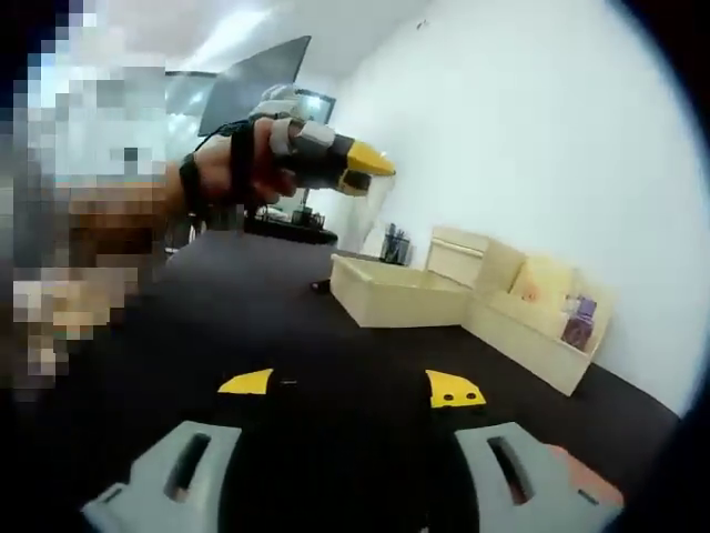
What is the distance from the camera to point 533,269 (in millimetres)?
338

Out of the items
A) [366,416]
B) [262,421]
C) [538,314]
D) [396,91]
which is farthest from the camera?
[396,91]

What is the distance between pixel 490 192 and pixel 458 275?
351 millimetres

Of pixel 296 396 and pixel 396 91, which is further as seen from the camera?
pixel 396 91

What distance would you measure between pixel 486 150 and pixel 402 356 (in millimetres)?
656

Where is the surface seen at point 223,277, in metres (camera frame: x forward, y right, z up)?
(0.293, -0.179, -0.015)

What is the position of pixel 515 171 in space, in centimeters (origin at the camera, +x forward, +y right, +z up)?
(46.6, 42.3, 24.5)

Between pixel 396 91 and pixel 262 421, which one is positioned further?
pixel 396 91

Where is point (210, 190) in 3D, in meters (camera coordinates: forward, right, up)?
(0.208, -0.151, 0.080)

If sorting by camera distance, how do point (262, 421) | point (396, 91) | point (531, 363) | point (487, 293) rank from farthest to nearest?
point (396, 91) > point (487, 293) > point (531, 363) > point (262, 421)

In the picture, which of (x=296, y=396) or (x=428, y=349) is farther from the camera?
(x=428, y=349)

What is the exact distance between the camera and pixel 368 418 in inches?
4.91

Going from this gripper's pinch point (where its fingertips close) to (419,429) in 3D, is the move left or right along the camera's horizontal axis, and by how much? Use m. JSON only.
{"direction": "right", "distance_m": 0.032}

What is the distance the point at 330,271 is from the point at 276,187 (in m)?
0.259

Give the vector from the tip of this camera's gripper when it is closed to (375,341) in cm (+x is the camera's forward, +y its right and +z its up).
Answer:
(10.8, 1.3, -2.3)

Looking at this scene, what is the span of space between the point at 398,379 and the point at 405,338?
8.7 centimetres

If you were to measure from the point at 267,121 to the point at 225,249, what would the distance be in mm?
321

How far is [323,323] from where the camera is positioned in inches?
9.73

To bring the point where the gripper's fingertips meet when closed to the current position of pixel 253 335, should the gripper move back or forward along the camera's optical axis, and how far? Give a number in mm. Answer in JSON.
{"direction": "forward", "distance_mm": 56}

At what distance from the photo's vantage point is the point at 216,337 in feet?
0.533

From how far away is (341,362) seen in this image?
18.2 cm

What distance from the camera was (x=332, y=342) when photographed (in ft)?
0.693

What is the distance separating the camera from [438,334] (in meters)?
0.286

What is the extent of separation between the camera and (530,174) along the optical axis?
42.3cm

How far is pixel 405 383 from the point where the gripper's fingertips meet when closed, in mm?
66

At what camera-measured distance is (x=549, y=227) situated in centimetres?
38.1

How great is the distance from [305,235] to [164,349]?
53.96 inches
